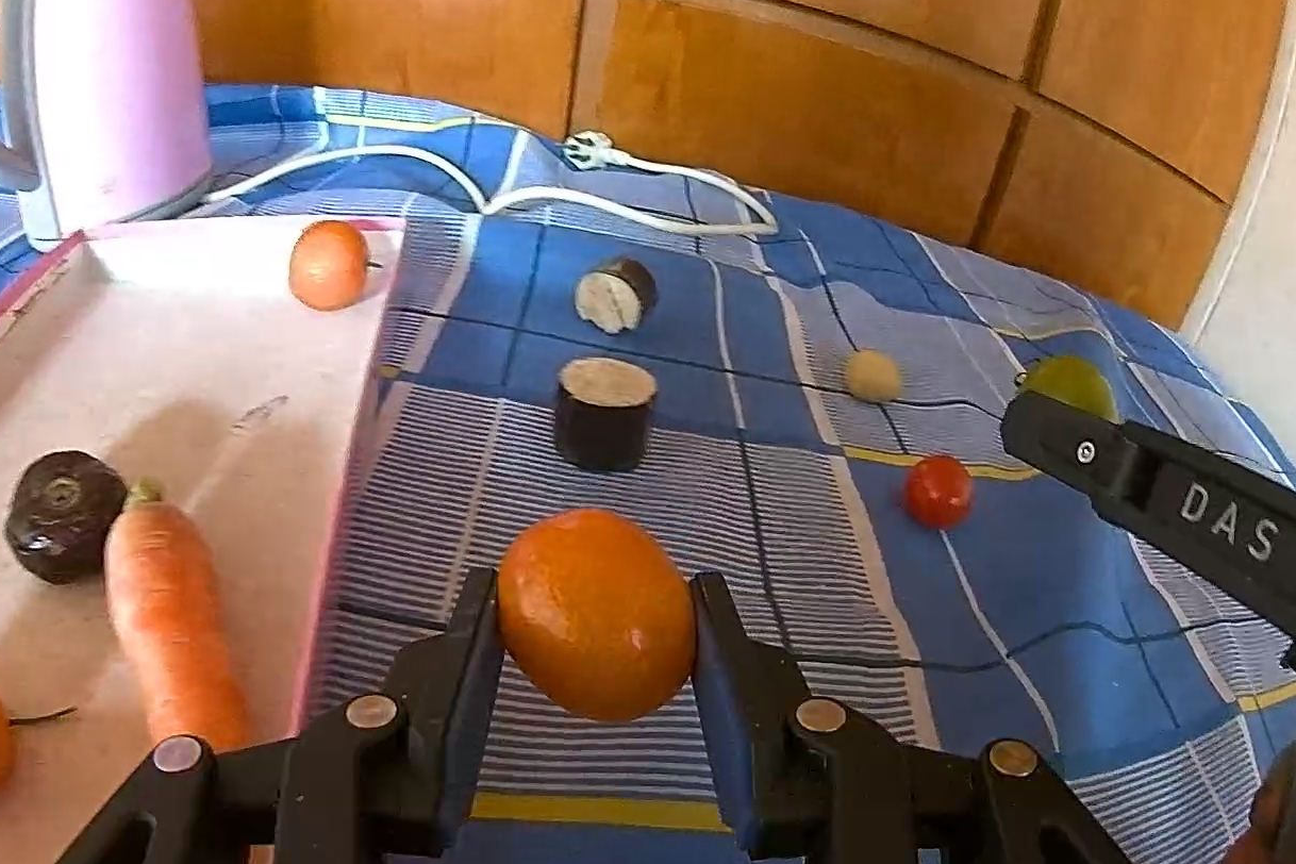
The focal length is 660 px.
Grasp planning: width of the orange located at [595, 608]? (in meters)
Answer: 0.032 meters
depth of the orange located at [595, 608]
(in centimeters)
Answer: 10.2 centimeters
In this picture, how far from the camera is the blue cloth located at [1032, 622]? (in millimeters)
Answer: 185 millimeters
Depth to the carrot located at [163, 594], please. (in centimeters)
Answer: 11.8 centimeters
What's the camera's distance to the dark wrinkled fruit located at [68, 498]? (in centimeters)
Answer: 13.6 centimeters
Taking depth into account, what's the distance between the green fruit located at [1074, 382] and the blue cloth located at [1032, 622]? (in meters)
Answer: 0.093 meters
